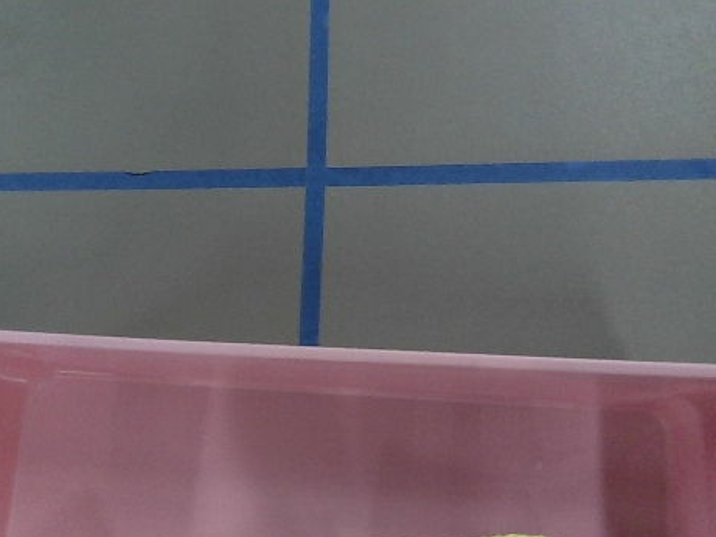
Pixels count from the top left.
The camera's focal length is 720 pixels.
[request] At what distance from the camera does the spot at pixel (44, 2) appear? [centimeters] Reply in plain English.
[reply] Estimated at 41.4 cm.
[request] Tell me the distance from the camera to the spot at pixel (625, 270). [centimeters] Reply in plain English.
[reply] 32.9 cm, roughly.
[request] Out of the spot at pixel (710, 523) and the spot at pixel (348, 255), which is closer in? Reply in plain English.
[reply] the spot at pixel (710, 523)
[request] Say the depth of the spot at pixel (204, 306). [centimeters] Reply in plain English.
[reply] Roughly 35.9 cm from the viewpoint.
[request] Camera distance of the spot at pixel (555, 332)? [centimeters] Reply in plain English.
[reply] That's 32.8 cm.
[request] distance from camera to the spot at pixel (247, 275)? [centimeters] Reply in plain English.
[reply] 35.9 cm, roughly.
